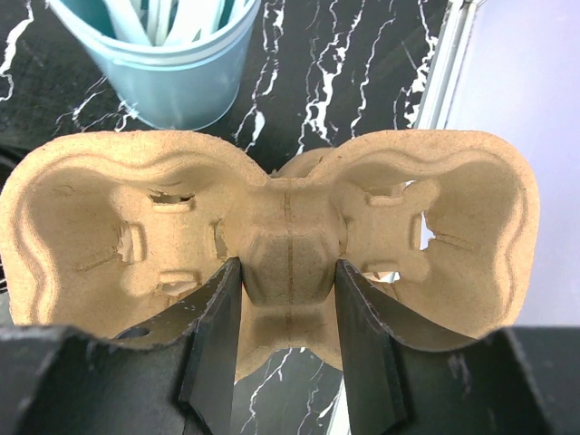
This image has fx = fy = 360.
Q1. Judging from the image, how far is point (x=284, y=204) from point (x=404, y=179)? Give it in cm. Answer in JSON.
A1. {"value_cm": 5.3}

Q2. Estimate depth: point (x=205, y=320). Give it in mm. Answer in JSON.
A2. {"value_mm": 83}

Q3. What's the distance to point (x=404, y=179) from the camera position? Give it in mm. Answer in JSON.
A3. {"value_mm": 149}

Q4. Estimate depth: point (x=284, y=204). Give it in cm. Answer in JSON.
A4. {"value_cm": 13.5}

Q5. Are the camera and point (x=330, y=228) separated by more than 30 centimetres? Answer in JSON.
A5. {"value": false}

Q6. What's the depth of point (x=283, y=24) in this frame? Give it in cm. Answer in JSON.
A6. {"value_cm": 32.5}

